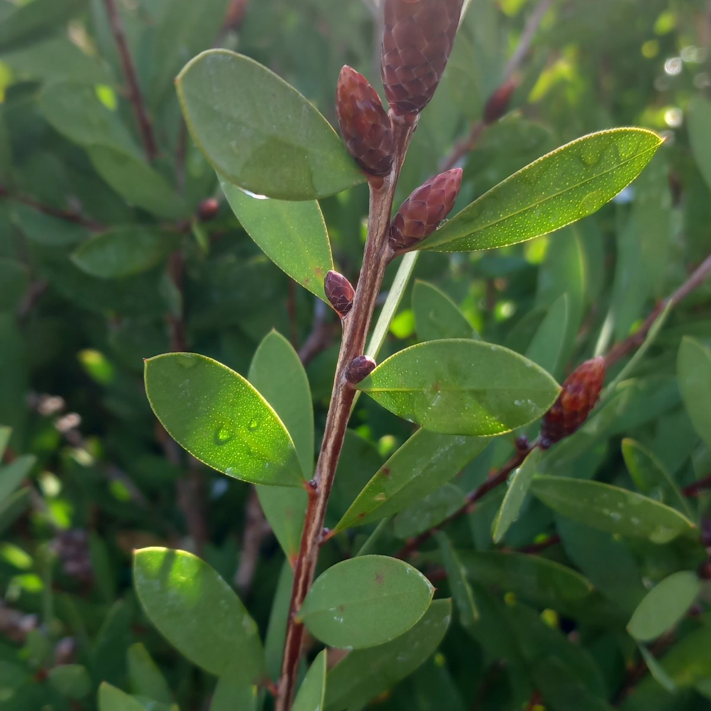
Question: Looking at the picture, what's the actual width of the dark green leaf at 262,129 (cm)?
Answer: approximately 1.7 cm

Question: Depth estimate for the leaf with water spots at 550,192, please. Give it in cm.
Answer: approximately 17.1 cm

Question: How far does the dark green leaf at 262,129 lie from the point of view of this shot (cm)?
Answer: approximately 15.4 cm

